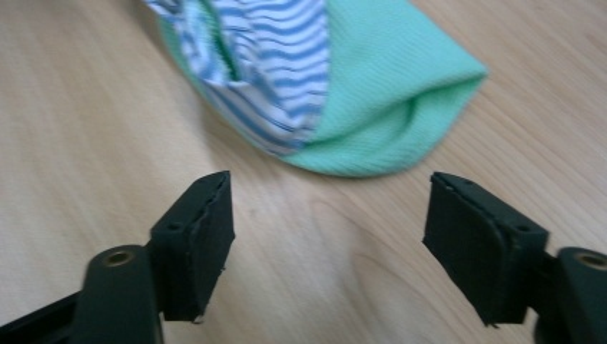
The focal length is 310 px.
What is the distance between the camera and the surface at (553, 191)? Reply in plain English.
The surface at (553, 191) sits about 6.0 in away.
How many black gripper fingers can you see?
Two fingers
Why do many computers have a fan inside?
The fan moves air to keep the parts from overheating.
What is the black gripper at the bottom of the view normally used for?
It is used for grasping and holding objects.
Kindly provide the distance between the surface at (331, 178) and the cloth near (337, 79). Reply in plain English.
About 1.9 in.
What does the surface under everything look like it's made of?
It looks like light-coloured wood or a wood-effect laminate.
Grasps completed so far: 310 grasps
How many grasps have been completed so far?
310 grasps
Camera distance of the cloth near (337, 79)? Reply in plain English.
I'd say 5.8 in.
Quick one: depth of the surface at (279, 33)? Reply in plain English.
Somewhere near 5.4 in.
